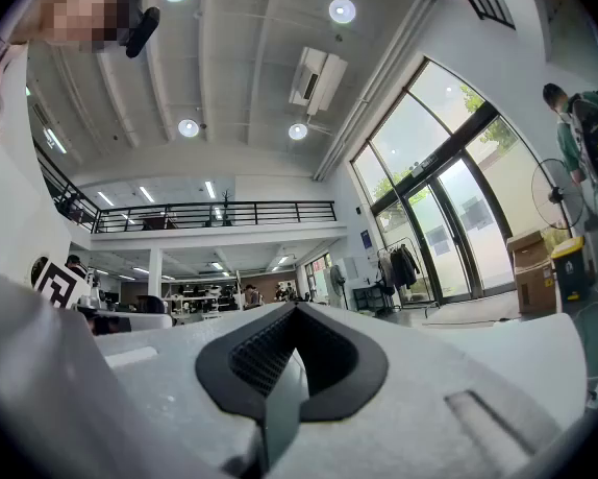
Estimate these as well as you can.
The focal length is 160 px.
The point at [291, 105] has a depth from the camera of 3.66 metres.
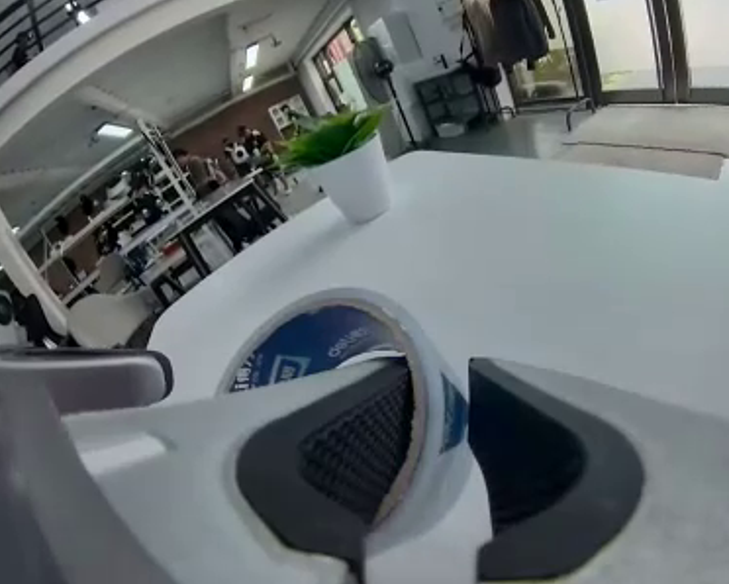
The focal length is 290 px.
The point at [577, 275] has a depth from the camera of 0.17 metres.
